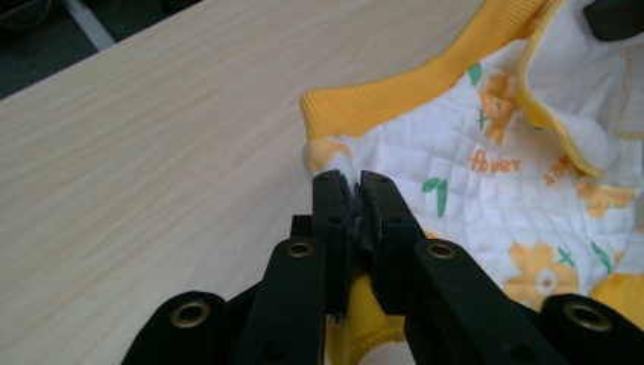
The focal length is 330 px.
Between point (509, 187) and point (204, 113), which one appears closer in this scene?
point (509, 187)

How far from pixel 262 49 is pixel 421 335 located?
0.296 m

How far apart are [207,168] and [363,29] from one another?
7.88 inches

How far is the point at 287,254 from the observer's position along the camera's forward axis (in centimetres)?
6.8

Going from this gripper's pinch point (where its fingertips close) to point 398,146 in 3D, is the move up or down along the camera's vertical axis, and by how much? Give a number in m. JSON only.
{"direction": "up", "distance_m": 0.021}

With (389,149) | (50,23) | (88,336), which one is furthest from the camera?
(50,23)

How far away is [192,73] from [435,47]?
0.734 feet

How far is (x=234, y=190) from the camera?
237mm

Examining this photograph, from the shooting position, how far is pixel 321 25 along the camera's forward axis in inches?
12.69

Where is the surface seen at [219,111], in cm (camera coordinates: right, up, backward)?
(-8.5, 5.8, -27.2)

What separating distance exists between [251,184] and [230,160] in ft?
0.091

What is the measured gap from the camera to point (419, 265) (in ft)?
0.218

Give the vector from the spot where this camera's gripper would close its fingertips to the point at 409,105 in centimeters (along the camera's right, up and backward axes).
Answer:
(2.4, 3.8, -1.5)

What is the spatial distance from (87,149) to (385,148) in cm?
24.5

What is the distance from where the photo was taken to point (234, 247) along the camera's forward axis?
218 millimetres

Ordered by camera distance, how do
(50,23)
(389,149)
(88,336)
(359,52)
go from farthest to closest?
1. (50,23)
2. (359,52)
3. (88,336)
4. (389,149)

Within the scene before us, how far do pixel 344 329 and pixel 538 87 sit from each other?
11.3 cm

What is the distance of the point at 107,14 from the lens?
1304 mm

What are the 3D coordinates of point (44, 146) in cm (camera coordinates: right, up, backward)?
(-21.7, 2.8, -25.6)

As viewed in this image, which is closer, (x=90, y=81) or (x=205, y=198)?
(x=205, y=198)

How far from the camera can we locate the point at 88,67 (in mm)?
297

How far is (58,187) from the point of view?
9.39 inches

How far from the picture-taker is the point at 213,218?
8.95 inches

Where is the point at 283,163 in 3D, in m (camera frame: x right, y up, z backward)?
(-0.029, 0.014, -0.248)

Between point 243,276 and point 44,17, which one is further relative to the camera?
point 44,17

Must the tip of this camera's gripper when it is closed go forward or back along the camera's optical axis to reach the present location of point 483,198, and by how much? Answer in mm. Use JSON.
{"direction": "forward", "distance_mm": 35}

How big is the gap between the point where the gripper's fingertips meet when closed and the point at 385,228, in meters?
0.038
